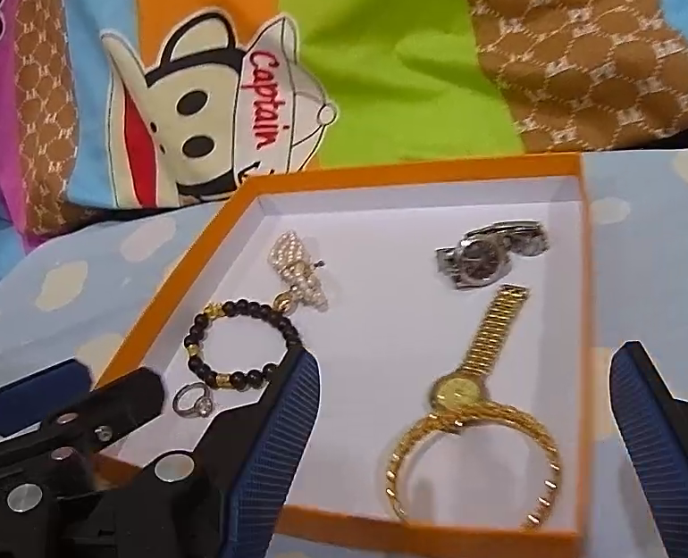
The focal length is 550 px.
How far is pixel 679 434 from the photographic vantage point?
0.241 ft

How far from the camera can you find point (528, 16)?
0.36m

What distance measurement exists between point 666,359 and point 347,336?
14.2cm

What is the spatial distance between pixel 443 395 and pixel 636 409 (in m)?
0.12

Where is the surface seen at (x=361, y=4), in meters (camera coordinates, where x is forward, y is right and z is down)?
(0.385, 0.006, -0.207)

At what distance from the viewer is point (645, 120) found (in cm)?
31.8

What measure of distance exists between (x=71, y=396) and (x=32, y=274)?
25.8cm

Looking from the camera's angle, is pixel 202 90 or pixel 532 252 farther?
pixel 202 90

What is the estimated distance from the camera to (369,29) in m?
0.40

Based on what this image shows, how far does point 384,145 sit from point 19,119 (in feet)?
1.42

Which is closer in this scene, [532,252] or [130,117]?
[532,252]

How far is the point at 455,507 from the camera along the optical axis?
179 mm

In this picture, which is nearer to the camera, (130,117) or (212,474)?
(212,474)

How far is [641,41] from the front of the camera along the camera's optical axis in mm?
294

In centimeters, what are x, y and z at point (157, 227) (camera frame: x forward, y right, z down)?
(40.1, -14.2, -3.5)

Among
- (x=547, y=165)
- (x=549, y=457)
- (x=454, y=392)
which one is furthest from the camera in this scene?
(x=547, y=165)

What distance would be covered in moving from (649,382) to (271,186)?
0.29m

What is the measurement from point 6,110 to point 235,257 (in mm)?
425

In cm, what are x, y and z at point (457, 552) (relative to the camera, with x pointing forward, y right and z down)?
(15.5, 3.1, 8.6)

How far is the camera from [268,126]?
431 millimetres

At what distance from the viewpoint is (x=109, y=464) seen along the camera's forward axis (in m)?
0.21

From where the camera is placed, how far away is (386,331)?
0.26 meters

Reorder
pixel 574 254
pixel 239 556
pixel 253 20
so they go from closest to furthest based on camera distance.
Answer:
pixel 239 556
pixel 574 254
pixel 253 20
